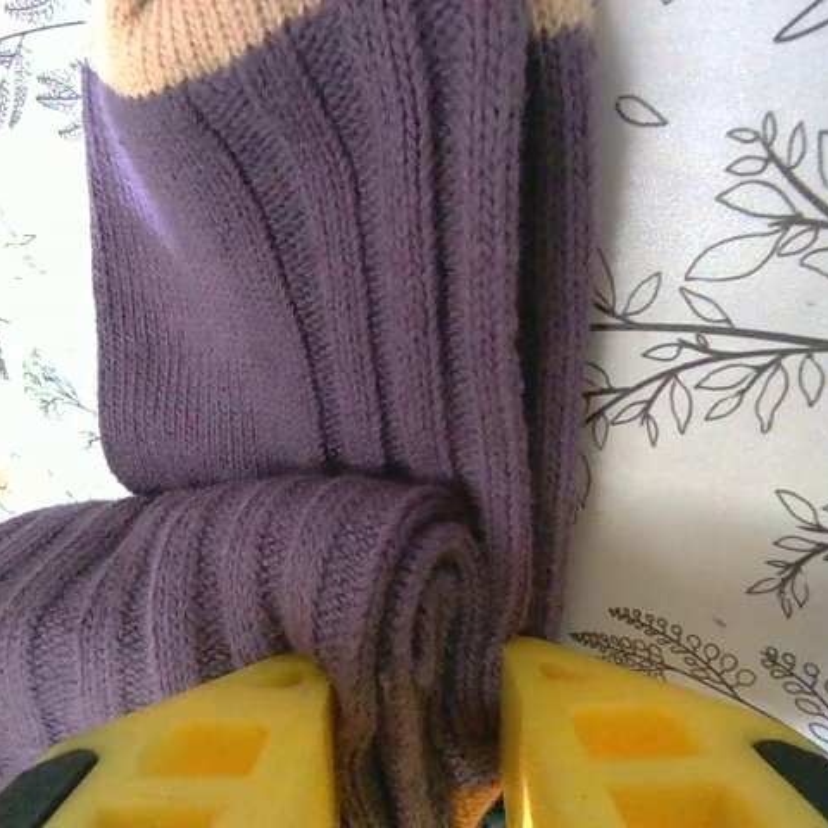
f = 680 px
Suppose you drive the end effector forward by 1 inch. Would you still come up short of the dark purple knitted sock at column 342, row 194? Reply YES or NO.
NO
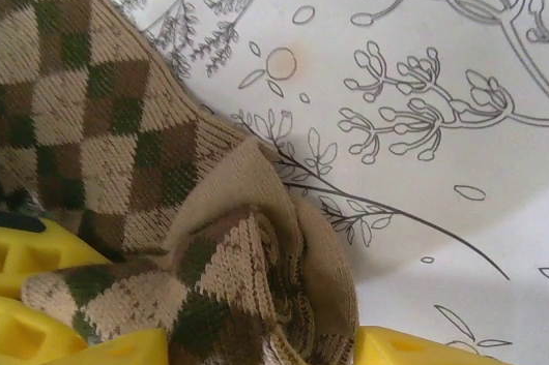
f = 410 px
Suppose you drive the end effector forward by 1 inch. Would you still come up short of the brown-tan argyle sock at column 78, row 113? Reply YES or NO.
YES
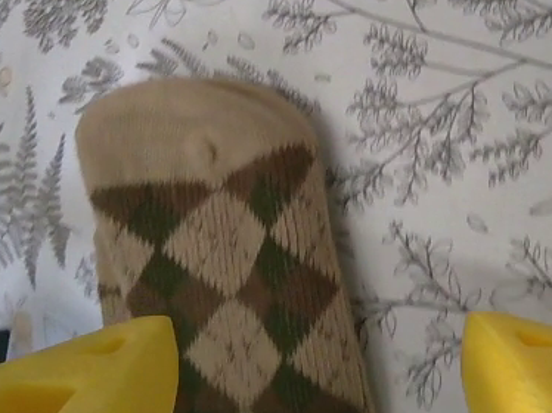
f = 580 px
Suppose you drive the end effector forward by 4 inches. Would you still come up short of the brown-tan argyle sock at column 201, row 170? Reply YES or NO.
NO
